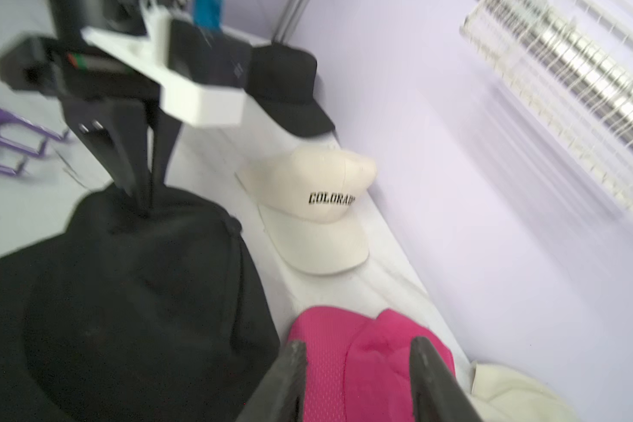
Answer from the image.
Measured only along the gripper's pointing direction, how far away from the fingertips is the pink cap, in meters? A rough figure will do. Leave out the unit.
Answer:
0.12
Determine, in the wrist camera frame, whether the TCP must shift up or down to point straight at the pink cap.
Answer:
down
